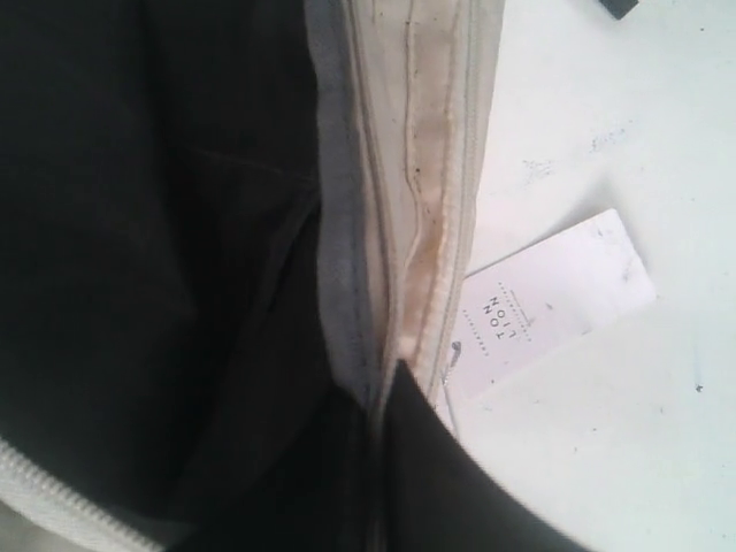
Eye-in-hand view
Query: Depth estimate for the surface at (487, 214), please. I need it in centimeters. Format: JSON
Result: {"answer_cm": 27.0}
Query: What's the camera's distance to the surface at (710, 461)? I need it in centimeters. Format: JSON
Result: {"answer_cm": 26.2}
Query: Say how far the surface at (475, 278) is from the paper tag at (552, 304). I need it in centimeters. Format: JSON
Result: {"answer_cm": 3.9}
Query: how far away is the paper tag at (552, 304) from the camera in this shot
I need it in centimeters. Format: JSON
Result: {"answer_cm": 26.6}
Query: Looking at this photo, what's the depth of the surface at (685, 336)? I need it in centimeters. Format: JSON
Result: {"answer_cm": 27.4}
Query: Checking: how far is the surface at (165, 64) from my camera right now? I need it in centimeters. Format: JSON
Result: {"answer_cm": 25.0}
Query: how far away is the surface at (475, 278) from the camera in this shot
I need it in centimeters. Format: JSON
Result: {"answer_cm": 26.2}
